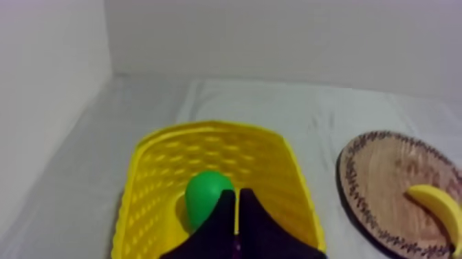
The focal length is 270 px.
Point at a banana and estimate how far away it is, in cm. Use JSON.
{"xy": [440, 207], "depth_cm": 31.8}
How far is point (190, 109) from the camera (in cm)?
57.7
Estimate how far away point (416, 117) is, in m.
0.57
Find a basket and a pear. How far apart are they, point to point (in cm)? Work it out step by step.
Basket: at (155, 148), depth: about 31.7 cm
Pear: at (205, 197), depth: about 30.3 cm
Difference across the image: about 8.4 cm
Depth difference = 31.7 - 30.3 = 1.4 cm
Straight-line distance = sqrt(difference across the image^2 + depth difference^2) = sqrt(8.4^2 + 1.4^2) = 8.5 cm
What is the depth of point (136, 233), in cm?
24.2
